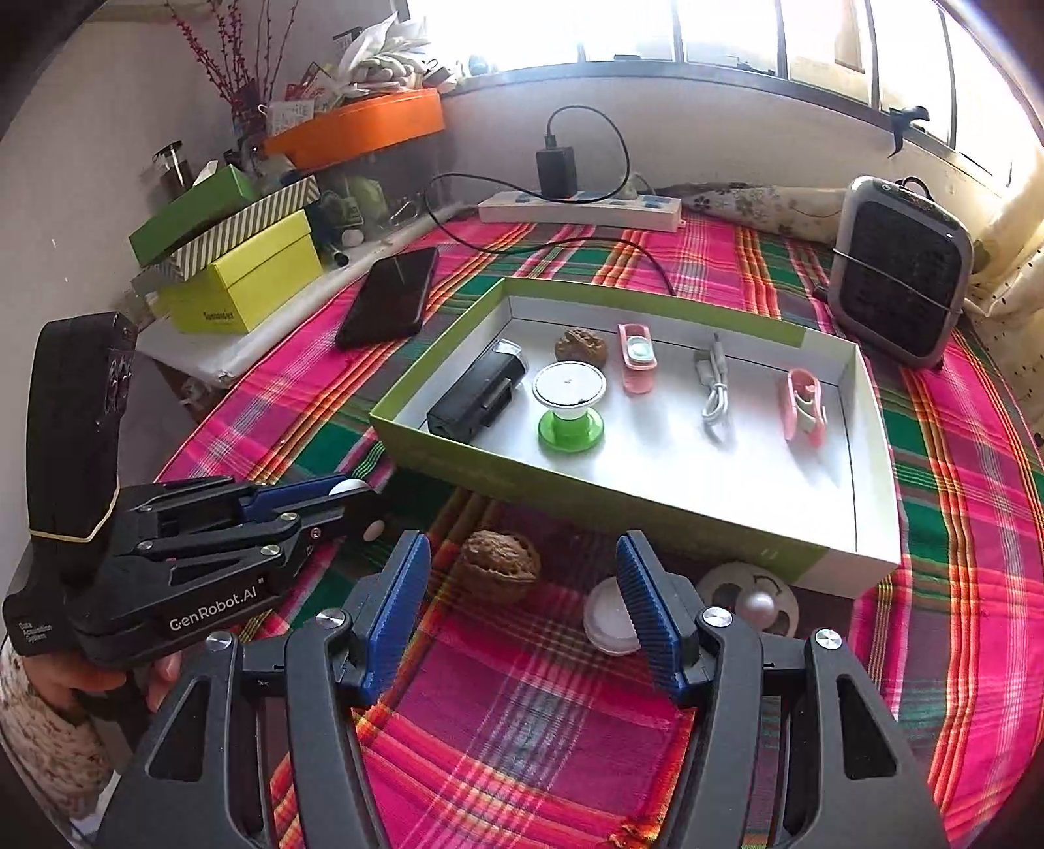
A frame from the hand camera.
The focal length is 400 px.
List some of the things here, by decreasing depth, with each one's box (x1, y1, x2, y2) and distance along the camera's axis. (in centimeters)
1. white power strip: [478, 191, 681, 232]; 37.7 cm
2. yellow box: [157, 210, 322, 334]; 34.5 cm
3. black smartphone: [335, 247, 438, 350]; 31.9 cm
4. brown walnut: [555, 327, 608, 369]; 21.6 cm
5. white coiled cable: [696, 334, 728, 424]; 21.2 cm
6. pink plastic clip: [618, 323, 658, 394]; 20.3 cm
7. white round lid: [533, 361, 607, 409]; 18.1 cm
8. green white round stand: [532, 361, 607, 453]; 17.8 cm
9. pink plastic clip: [780, 368, 827, 449]; 17.8 cm
10. green white box tray: [371, 278, 900, 598]; 14.5 cm
11. brown walnut: [457, 530, 540, 603]; 13.6 cm
12. white round lid: [583, 578, 640, 656]; 12.3 cm
13. white round disc: [696, 562, 799, 637]; 10.9 cm

